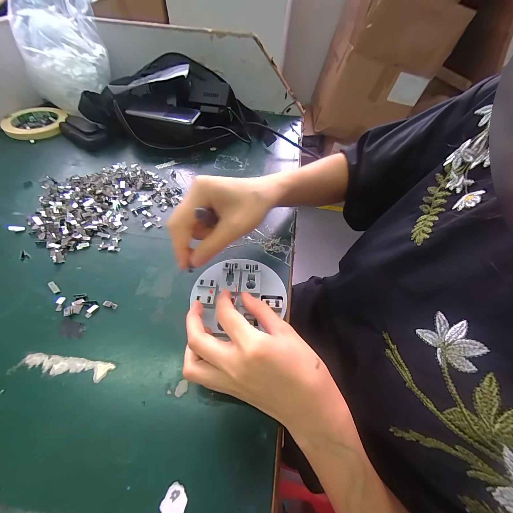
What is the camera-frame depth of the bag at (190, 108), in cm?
46.1
